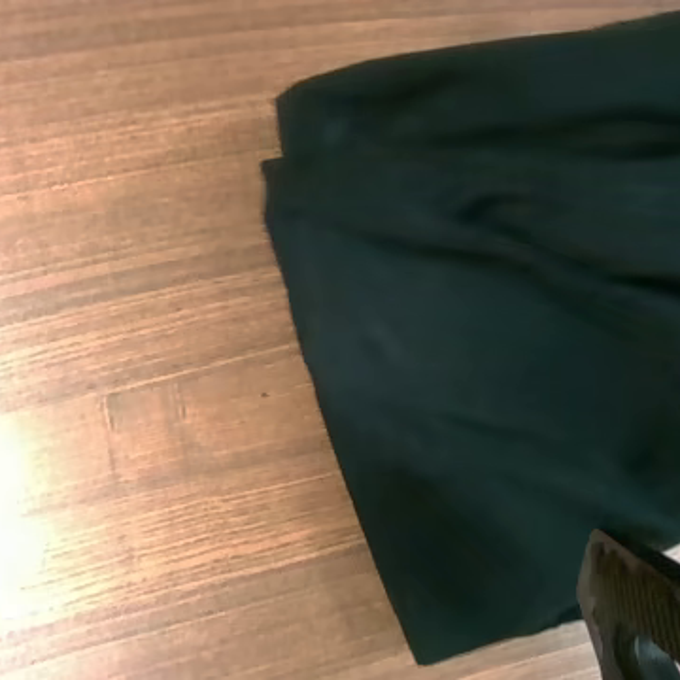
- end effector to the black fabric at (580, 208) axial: 27 cm
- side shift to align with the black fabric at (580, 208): right 16 cm
